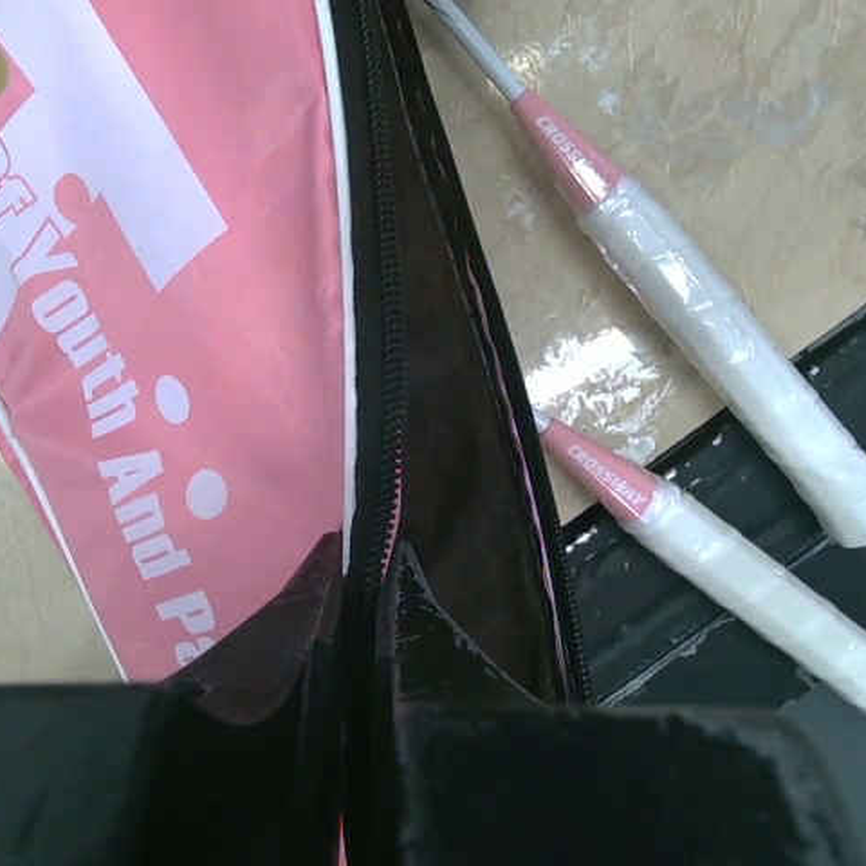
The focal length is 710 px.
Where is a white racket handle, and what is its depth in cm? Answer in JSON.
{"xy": [697, 545], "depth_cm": 25.2}
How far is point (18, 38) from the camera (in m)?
0.18
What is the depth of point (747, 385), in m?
0.25
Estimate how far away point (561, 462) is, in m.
0.27
